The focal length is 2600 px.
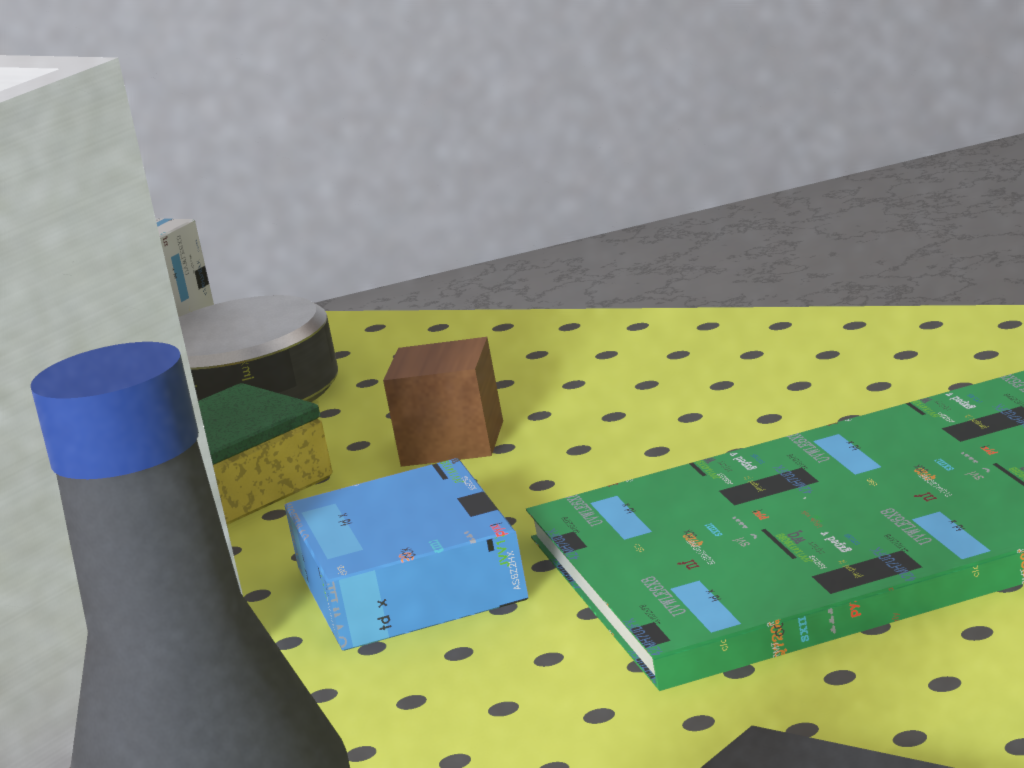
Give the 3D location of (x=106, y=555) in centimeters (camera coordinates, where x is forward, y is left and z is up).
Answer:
(51.2, 8.0, -3.4)

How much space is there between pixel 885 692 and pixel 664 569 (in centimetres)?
11.3

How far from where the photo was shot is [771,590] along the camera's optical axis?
878mm

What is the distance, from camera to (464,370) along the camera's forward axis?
106.1cm

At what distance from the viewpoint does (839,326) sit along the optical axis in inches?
45.14

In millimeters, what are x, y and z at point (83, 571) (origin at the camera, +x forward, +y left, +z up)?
(518, 85, -37)

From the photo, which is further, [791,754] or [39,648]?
[39,648]

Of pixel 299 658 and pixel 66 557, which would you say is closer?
pixel 66 557

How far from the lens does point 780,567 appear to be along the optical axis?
89.3 centimetres

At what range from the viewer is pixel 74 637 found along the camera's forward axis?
869mm

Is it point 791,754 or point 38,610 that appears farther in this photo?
point 38,610

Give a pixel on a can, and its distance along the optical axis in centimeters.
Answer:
(261, 346), 115.2 centimeters

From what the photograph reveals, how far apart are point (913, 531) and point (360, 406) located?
332 millimetres

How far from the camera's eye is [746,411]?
3.512ft

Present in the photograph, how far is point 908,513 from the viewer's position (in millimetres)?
917

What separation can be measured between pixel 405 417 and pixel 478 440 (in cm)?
3.2

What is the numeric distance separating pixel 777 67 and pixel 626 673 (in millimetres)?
3506

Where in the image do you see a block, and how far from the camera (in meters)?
(443, 401), 1.067 meters

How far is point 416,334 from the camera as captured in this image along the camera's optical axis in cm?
123.9
